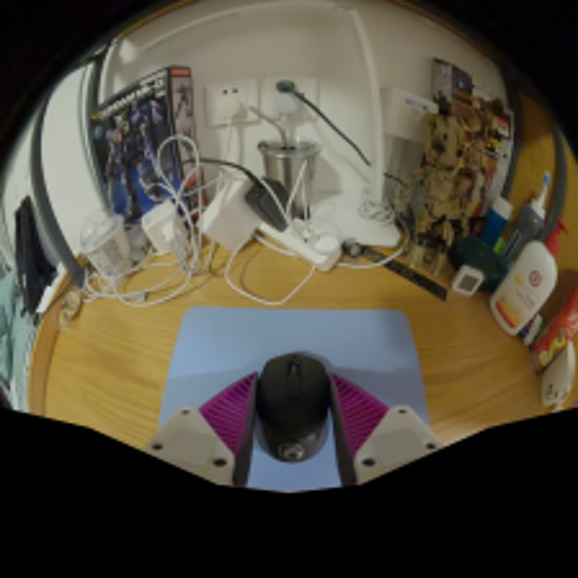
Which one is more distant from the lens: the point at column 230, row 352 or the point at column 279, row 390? point at column 230, row 352
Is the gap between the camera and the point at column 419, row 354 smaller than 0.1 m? no
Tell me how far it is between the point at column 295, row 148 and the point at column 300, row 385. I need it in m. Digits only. 0.297
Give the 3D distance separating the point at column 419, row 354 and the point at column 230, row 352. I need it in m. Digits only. 0.203
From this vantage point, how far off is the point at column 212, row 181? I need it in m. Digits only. 0.385
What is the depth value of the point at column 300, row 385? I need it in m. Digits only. 0.144
